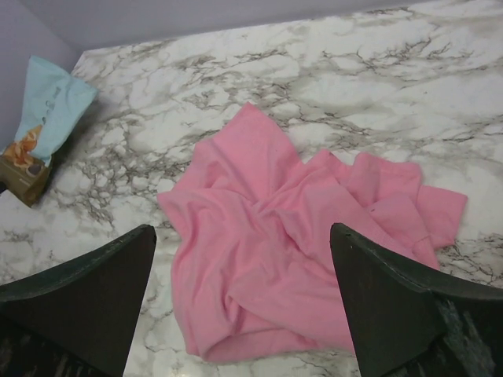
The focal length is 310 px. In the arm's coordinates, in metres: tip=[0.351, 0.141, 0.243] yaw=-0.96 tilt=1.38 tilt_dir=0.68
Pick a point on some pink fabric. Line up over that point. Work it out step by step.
Pink fabric: at (252, 211)
Where the gripper would land: (319, 295)
Error right in the picture: about -0.069 m
Error up in the picture: about 0.103 m
Picture right, in the arm's axes = (cos(yaw), sin(yaw)) = (cos(-0.96), sin(-0.96)) = (0.574, -0.819)
Picture up, in the arm's axes = (-sin(yaw), cos(yaw)) = (0.819, 0.574)
Move = error right * picture right + error up * picture up = -0.069 * (0.574, -0.819) + 0.103 * (0.819, 0.574) = (0.045, 0.116) m
Target = tip + move = (0.351, 0.141) + (0.045, 0.116) = (0.396, 0.257) m
Distance to move = sqrt(0.045^2 + 0.116^2) = 0.124 m
Already lined up (within 0.02 m)? 0.124 >= 0.02, so no
